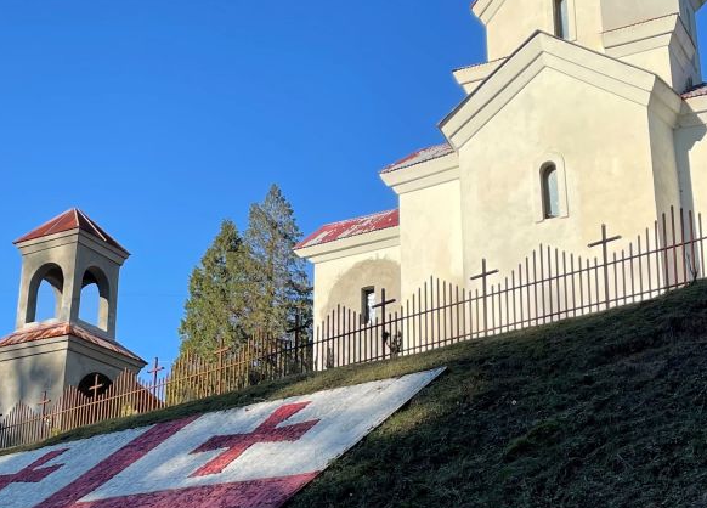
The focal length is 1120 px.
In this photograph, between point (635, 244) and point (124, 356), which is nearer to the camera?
point (635, 244)

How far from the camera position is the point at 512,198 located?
2436cm

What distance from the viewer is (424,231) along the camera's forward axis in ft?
89.2

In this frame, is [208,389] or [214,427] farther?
[208,389]

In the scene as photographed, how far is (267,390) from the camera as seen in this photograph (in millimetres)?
19993

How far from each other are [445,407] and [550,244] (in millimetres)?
9247

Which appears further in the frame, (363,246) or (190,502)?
(363,246)

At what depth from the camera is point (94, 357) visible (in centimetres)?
3180

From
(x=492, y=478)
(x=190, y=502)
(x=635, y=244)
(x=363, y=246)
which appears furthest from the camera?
(x=363, y=246)

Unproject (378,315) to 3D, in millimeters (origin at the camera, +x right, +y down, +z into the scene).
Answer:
(618, 1580, 28839)

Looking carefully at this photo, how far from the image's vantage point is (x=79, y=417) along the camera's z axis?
25.0 m

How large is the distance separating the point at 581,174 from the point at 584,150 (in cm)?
57

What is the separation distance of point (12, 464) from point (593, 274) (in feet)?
39.7

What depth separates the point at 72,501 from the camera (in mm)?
17288

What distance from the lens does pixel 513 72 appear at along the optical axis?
25270mm

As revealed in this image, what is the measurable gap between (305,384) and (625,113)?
9.41 m

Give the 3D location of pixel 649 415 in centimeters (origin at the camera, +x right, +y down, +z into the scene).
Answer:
(304, 167, 1185)

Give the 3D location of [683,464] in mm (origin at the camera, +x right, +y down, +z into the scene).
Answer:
(2932, 1888, 10270)

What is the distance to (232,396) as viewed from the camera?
20696 millimetres

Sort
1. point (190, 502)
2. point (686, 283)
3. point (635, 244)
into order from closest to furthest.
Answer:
point (190, 502), point (686, 283), point (635, 244)

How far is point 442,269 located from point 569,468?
15.4 m

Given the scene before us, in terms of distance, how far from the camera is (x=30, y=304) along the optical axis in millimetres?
33432

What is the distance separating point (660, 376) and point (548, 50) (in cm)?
1343
